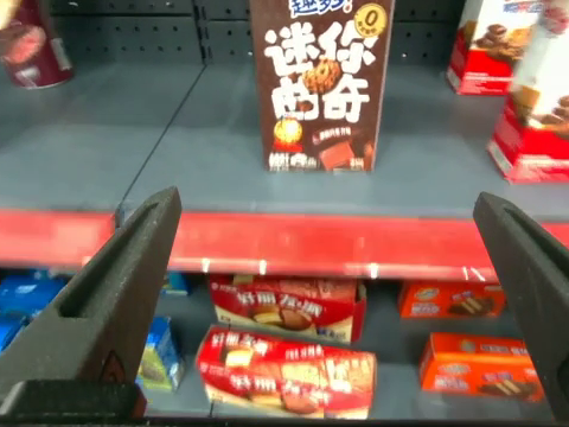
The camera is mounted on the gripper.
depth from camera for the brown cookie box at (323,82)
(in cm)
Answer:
About 24.3 cm from the camera.
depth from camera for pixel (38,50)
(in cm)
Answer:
About 42.3 cm from the camera.
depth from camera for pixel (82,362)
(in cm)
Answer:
About 6.6 cm from the camera.
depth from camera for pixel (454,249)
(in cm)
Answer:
About 24.8 cm from the camera.
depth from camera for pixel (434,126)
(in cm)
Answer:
About 33.3 cm from the camera.
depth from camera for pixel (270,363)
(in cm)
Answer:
About 48.3 cm from the camera.
